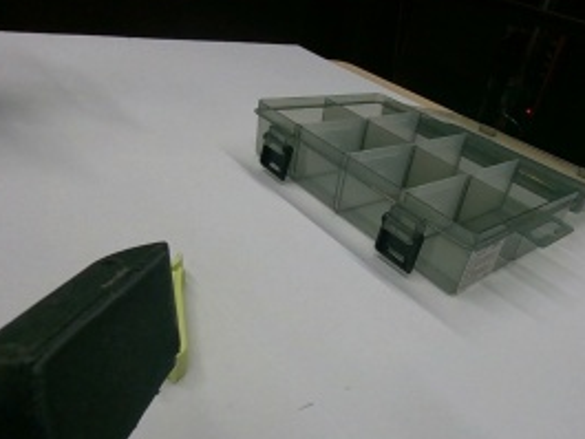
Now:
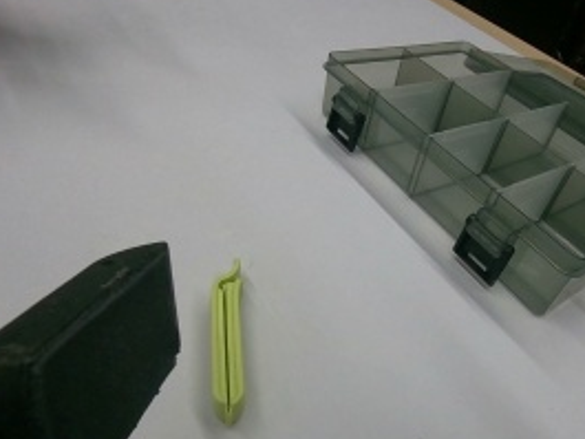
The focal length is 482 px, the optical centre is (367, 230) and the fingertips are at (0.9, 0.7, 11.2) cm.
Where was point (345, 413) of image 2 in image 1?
[281, 370]
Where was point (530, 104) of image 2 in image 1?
[435, 137]
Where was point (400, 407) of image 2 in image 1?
[330, 363]
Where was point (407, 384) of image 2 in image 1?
[335, 347]
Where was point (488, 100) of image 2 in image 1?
[402, 134]
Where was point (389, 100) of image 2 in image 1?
[312, 131]
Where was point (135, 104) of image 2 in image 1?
[81, 149]
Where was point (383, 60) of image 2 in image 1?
[308, 107]
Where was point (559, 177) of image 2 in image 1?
[461, 184]
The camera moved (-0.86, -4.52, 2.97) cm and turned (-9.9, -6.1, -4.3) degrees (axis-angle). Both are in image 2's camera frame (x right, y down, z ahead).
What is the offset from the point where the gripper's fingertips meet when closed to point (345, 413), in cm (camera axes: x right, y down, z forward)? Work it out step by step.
Same point in image 1: (281, 370)
Lens distortion: small
Without the rotation = (281, 370) rotated by (9.9, 6.1, 4.3) degrees = (328, 277)
Disparity in y = 277 − 413 = -136 px
Pixels from centre = 277 − 230 = 47 px
Depth = (focal length × move down − pixels from centre × move ahead) ÷ disparity = (482 × (-4.52) − 47 × 2.97) ÷ (-136) = (-2178.64 − 139.59) ÷ (-136) = -2318.23 ÷ (-136) = 17.0 cm
Right of the camera = (x − centre x) × depth ÷ focal length = (345 − 367) × 17.0 ÷ 482 = -0.8 cm
Down from the camera = (y − centre y) × depth ÷ focal length = (413 − 230) × 17.0 ÷ 482 = 6.5 cm
From the fingertips = (right, down, depth) − fingertips = (-0.8, 6.5, 17.0) − (0.9, 0.7, 11.2) = (-1.7, 5.8, 5.8) cm
Between the fingers? no
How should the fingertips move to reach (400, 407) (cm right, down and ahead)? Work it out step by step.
Same point in image 1: (330, 363)
Lens distortion: small
Without the rotation = (330, 363) rotated by (9.9, 6.1, 4.3) degrees = (375, 275)
Disparity in y = 275 − 407 = -132 px
Pixels from centre = 275 − 230 = 45 px
Depth = (focal length × move down − pixels from centre × move ahead) ÷ disparity = (482 × (-4.52) − 45 × 2.97) ÷ (-132) = (-2178.64 − 133.65) ÷ (-132) = -2312.29 ÷ (-132) = 17.5 cm
Right of the camera = (x − centre x) × depth ÷ focal length = (400 − 367) × 17.5 ÷ 482 = 1.2 cm
Down from the camera = (y − centre y) × depth ÷ focal length = (407 − 230) × 17.5 ÷ 482 = 6.4 cm
From the fingertips = (right, down, depth) − fingertips = (1.2, 6.4, 17.5) − (0.9, 0.7, 11.2) = (0.3, 5.7, 6.3) cm
Between the fingers? no
